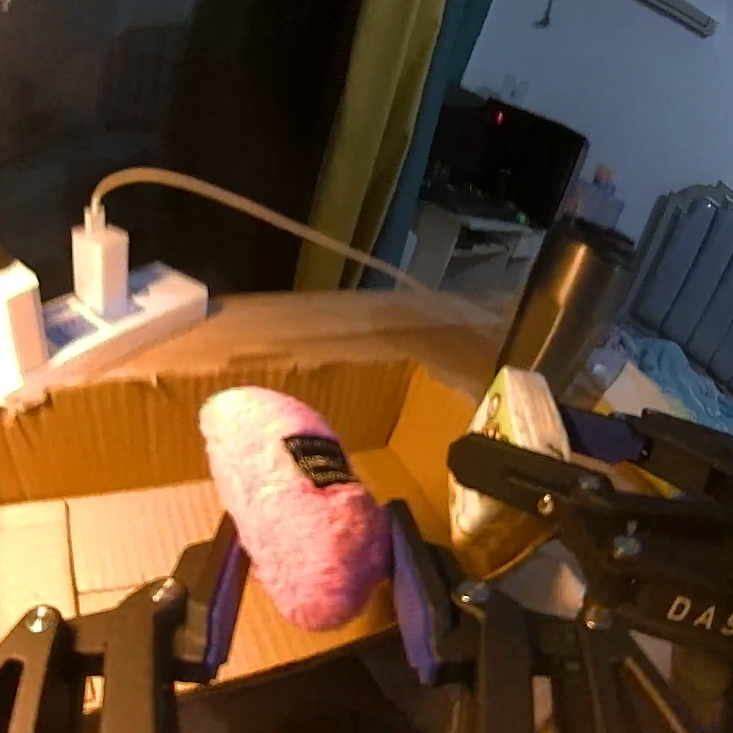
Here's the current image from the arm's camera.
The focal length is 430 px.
If someone pokes the left side of the pink plush from the camera's perspective, does it slide closer or farther with respect to the power strip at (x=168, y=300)?
=> farther
Suppose the picture is rotated 270 degrees clockwise. Is the power strip then in the top or bottom half?
=> bottom
If the camera's far clipping plane were pulled steadily inward, which of the power strip or the pink plush would get clipped first?
=> the power strip
If a photographer sorted just the power strip and the pink plush into near and far layers, would the pink plush go in the foreground or the background?
=> the foreground
